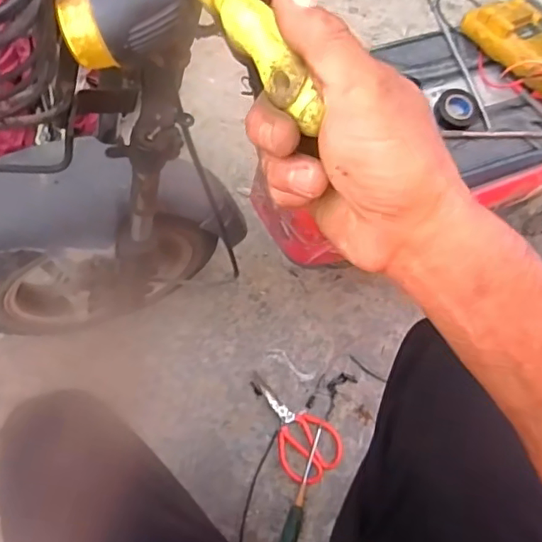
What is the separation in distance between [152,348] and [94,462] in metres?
0.456

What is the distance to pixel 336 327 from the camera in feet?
3.308

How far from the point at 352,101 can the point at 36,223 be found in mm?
485

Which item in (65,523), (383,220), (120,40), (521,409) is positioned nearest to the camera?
(383,220)

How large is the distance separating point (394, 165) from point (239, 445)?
0.773m

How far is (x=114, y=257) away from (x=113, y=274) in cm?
6.5

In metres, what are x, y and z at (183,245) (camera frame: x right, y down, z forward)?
(-0.133, -0.038, 0.821)

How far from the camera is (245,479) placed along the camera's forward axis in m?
0.886

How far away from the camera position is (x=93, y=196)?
0.622m

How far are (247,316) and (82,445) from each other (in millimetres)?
517

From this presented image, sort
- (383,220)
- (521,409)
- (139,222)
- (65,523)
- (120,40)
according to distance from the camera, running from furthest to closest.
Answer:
(139,222), (65,523), (120,40), (521,409), (383,220)

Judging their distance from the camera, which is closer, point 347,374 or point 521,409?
point 521,409

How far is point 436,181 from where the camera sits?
22.2 centimetres

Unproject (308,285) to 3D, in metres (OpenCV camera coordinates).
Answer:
(0.071, 0.028, 1.037)

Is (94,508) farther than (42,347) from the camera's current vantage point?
No

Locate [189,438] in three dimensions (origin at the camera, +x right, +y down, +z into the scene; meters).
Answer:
(-0.136, 0.280, 0.911)

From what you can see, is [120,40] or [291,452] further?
[291,452]

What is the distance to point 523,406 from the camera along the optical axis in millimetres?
256

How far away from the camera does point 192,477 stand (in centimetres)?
88.9

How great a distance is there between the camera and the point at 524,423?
0.263 meters

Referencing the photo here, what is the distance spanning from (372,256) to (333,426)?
721mm

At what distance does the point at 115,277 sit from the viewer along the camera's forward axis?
0.721 metres

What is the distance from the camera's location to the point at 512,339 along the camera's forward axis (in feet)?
0.792
